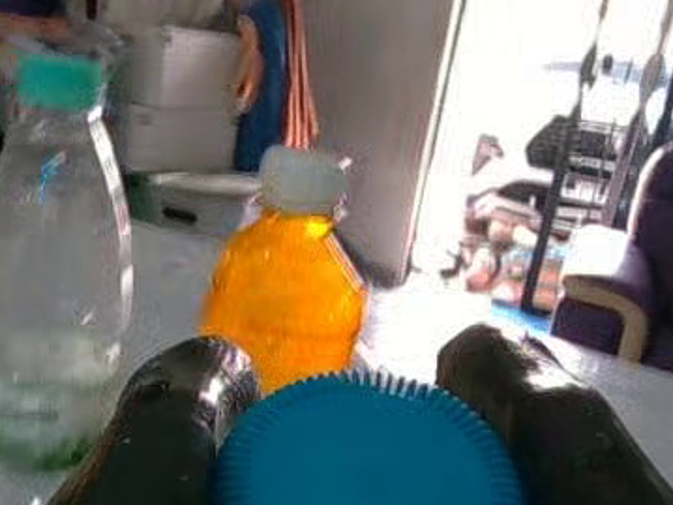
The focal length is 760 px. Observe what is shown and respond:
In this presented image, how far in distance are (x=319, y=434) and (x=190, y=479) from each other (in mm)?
14

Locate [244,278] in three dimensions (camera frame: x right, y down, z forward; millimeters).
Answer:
(-32, 9, 260)

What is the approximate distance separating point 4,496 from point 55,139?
0.473ft

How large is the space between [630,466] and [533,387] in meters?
0.01

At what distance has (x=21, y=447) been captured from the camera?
0.28 m

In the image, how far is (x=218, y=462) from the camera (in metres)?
0.07

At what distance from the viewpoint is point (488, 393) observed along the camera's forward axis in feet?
0.28

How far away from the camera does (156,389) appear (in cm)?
7.8

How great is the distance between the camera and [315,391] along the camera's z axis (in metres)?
0.08

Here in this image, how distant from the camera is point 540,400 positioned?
0.257 ft

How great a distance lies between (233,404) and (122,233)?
0.24 metres

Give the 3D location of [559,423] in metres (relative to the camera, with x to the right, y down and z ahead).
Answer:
(0.022, 0.017, 0.074)

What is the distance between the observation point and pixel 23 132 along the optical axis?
28.4 centimetres

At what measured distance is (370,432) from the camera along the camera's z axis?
0.07m

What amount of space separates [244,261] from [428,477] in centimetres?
19.7

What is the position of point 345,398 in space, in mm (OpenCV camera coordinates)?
(1, 15, 78)

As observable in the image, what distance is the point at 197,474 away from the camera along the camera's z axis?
0.220ft
